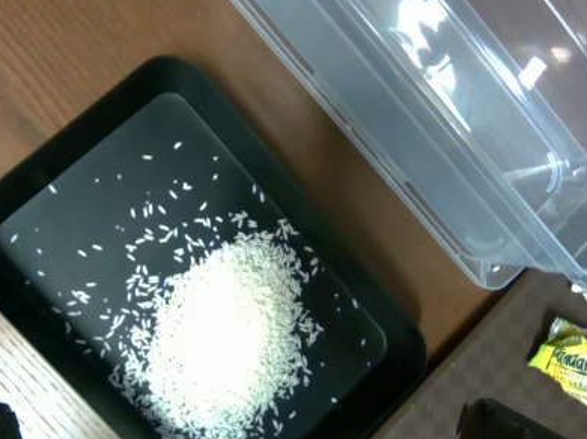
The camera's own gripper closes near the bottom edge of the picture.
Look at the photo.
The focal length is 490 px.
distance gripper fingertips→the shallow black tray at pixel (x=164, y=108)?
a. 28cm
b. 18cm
a

